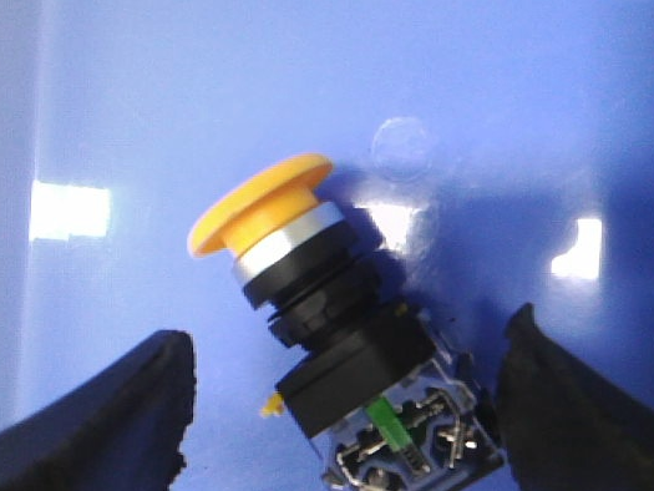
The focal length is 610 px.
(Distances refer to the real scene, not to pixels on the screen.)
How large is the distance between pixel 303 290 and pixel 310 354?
0.046ft

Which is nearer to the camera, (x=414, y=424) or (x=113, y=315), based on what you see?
(x=414, y=424)

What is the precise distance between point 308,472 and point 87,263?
87mm

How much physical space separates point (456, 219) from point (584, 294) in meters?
0.04

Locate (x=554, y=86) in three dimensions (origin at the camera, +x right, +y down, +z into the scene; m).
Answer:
(0.055, -0.038, 0.145)

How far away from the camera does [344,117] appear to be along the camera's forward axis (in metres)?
0.16

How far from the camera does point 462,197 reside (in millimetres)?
153

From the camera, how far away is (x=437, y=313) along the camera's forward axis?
6.08 inches

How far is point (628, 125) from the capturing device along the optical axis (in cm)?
13.9

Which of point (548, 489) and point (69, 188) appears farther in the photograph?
point (69, 188)

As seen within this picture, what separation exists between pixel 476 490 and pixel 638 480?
0.278 ft

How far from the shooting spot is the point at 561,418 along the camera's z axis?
0.09 m

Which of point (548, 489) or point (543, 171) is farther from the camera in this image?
point (543, 171)

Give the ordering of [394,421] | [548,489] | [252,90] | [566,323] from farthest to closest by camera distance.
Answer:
[252,90], [566,323], [394,421], [548,489]

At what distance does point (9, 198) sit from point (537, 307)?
151 mm

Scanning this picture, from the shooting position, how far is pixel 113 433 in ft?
0.28

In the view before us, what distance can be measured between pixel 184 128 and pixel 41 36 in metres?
0.05

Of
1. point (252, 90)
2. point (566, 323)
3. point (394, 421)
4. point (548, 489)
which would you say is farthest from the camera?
point (252, 90)

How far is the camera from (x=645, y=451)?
0.240ft

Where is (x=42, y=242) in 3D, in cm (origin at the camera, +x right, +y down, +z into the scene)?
(-8.4, -0.1, 18.6)

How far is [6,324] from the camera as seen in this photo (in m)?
0.18

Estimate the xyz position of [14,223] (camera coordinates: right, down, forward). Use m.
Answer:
(-0.091, -0.006, 0.185)

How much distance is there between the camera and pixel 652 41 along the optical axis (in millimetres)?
137
